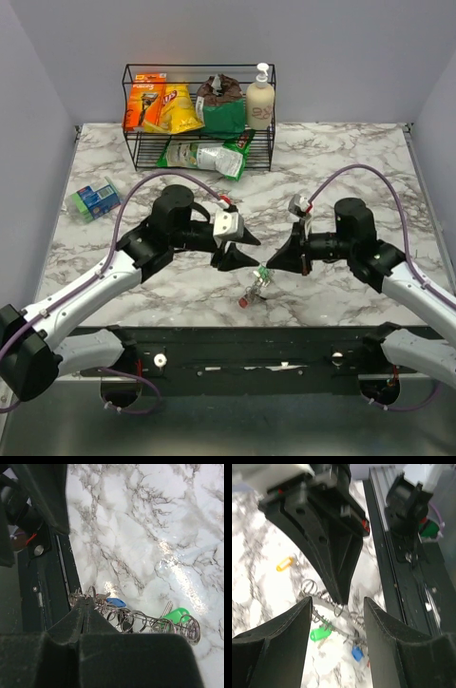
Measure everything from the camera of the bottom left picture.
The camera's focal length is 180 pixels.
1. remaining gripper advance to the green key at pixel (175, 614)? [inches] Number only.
2.1
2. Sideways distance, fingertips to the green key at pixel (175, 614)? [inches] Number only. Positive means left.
-5.1
